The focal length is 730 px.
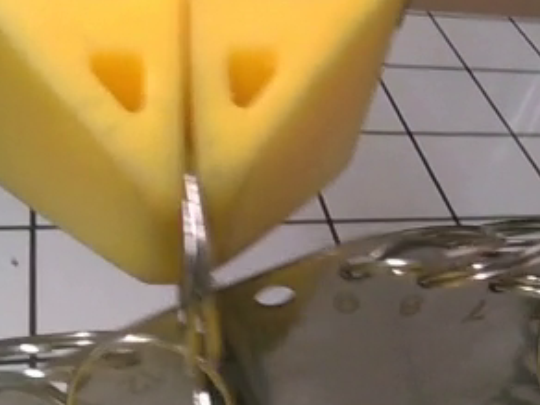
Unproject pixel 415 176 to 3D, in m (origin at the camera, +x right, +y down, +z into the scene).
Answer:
(0.112, -0.020, 0.570)

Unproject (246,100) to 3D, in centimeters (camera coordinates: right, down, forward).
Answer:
(-0.2, -1.0, 7.2)

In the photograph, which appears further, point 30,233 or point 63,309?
point 30,233

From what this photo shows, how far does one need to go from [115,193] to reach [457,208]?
1.665 ft

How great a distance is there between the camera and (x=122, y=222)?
0.071 m

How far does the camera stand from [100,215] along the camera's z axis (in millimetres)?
74

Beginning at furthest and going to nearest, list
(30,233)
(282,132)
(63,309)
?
(30,233), (63,309), (282,132)

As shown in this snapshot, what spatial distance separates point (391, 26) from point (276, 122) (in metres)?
0.021

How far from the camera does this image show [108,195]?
0.230ft

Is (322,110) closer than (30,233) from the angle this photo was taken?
Yes

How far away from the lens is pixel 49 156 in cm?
7.4

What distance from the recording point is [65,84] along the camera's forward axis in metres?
0.065

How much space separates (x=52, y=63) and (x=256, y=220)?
0.026 m

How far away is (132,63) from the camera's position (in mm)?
68

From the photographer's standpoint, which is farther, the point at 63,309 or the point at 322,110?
the point at 63,309

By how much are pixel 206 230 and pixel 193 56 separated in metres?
0.016

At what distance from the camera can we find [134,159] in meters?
0.065

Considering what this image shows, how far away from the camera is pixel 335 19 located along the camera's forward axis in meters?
0.072

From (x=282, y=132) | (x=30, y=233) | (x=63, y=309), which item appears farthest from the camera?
(x=30, y=233)

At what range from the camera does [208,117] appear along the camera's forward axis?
67 millimetres

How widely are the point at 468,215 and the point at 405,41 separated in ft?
0.797

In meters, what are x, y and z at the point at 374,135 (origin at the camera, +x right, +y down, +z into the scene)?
(0.085, -0.054, 0.599)
